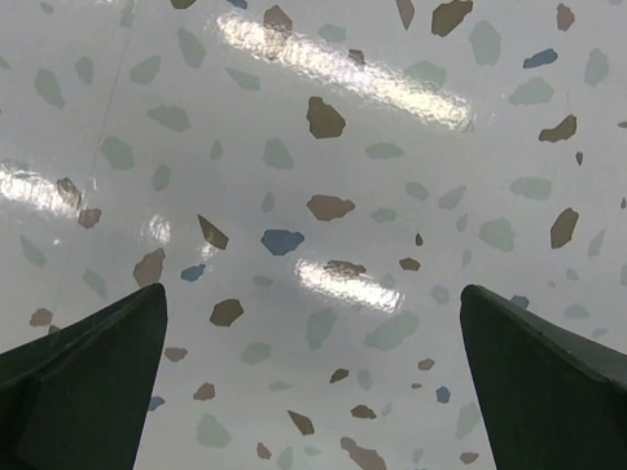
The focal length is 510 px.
distance from camera to the spot at (x=53, y=140) in mm? The depth is 209mm.
Estimate depth: the spot at (x=218, y=45). Measure in mm. Maybe 208mm.
Which of these is closer to the viewer: the spot at (x=251, y=315) or the spot at (x=74, y=380)? That would be the spot at (x=74, y=380).
distance camera the spot at (x=561, y=222)
Measure in mm. The spot at (x=561, y=222) sits about 245mm away.
What depth would a depth sensor at the camera report for the spot at (x=90, y=394) in mm? 98mm.
How far does the camera sit from the spot at (x=599, y=128) in mm? It's 236mm away.
Measure the spot at (x=599, y=128) to the spot at (x=53, y=140), straight line. Measure in mm. 242mm
